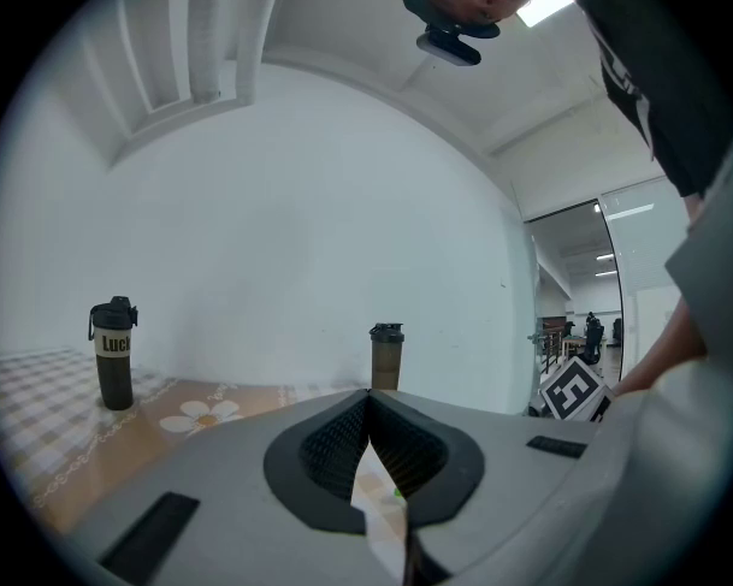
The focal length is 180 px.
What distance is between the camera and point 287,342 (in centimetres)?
53.7

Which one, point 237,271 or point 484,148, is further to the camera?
point 484,148

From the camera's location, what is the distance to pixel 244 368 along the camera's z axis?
46.9 cm

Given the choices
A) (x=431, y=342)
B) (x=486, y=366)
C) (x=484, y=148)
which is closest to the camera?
(x=431, y=342)

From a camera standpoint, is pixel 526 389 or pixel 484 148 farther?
pixel 484 148

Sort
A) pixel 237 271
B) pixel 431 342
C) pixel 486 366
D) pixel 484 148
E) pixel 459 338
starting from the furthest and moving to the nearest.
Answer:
pixel 484 148 → pixel 486 366 → pixel 459 338 → pixel 431 342 → pixel 237 271

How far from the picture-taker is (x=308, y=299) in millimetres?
583

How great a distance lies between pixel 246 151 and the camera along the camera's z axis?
521mm

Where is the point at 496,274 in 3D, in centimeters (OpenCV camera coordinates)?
(97.3, -14.0, 117.9)

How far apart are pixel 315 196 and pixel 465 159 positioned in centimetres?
144.3

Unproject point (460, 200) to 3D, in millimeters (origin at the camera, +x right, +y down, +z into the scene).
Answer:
(634, -637, 1075)

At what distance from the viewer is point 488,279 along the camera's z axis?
1.107 m

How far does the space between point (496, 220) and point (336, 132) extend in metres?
1.427

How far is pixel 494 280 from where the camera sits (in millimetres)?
1152

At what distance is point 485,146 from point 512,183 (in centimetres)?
63.0

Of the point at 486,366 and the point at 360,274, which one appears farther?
the point at 486,366

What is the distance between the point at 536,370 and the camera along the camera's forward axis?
1527mm

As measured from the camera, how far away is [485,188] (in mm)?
1330

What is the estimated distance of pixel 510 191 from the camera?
5.754 feet

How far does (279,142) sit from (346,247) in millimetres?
530

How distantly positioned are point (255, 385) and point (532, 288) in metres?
2.528

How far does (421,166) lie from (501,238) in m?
0.961

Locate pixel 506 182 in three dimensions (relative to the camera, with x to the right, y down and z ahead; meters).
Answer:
(1.858, -1.508, 1.844)
